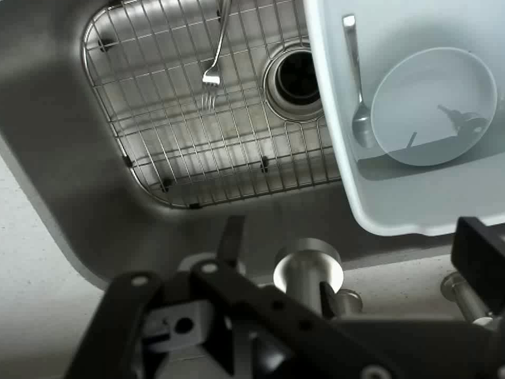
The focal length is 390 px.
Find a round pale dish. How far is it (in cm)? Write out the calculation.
Position in the image: (432, 100)
Endpoints: (406, 57), (460, 155)
Size in pixels = √((460 - 406)² + (155 - 57)²) = 112 px
Real size ≈ 17.5 cm
Distance = focal length × real size / size in pixels = 390 × 17.5 / 112 = 60.9 cm
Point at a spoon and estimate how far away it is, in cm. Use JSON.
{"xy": [356, 69], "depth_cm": 58.2}
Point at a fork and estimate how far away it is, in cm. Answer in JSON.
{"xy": [215, 69], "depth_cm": 61.2}
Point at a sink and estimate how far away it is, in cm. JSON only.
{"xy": [32, 121], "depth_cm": 50.1}
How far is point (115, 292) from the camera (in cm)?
10.2
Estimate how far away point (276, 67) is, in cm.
61.5
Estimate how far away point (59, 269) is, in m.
0.54
